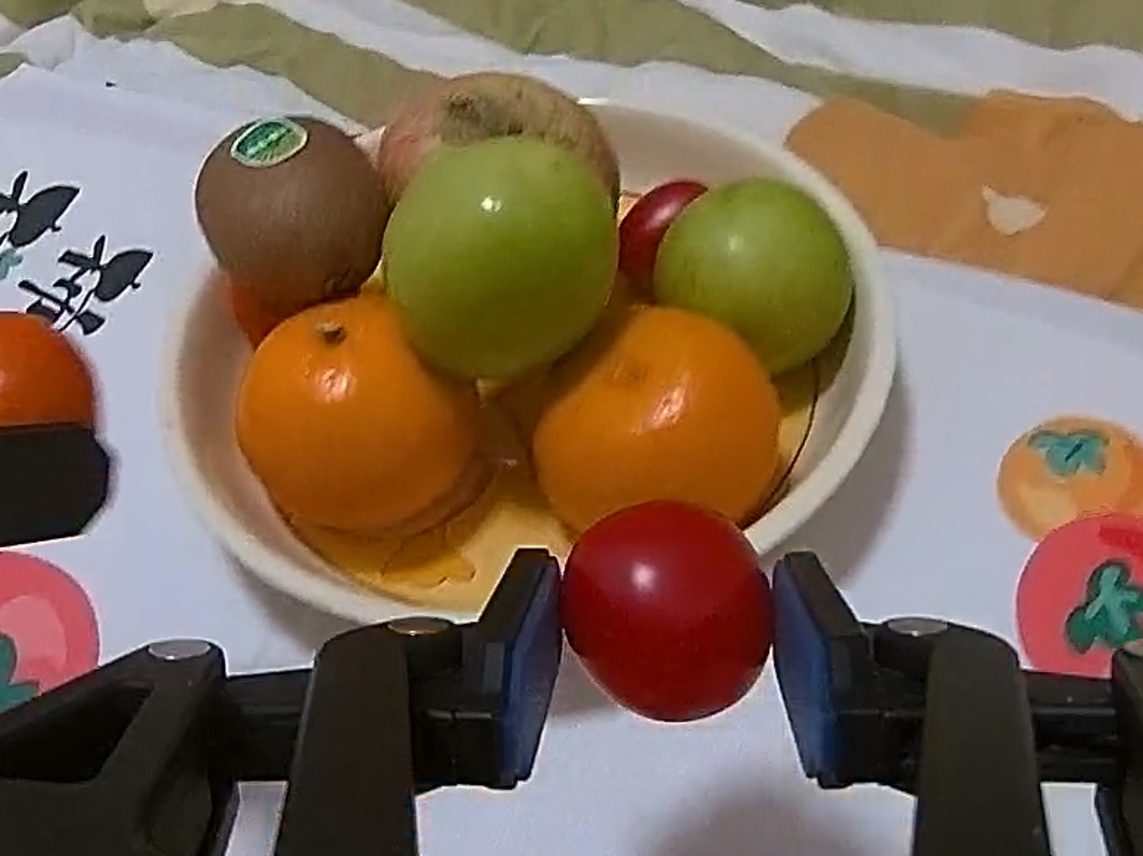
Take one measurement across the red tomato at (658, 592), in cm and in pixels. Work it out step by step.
Actual size ≈ 3.0 cm
Edge pixels: (606, 518), (735, 702)
Size in pixels = √((735 − 606)² + (702 − 518)²) = 225 px
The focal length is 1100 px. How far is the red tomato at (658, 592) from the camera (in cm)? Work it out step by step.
Depth = focal length × actual size / size in pixels = 1100 × 3.0 / 225 = 14.7 cm
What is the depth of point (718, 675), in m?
0.135
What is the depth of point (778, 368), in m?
0.284
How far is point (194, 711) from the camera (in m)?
0.082
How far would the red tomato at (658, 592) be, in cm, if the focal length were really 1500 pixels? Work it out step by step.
Depth = focal length × actual size / size in pixels = 1500 × 3.0 / 225 = 20.0 cm
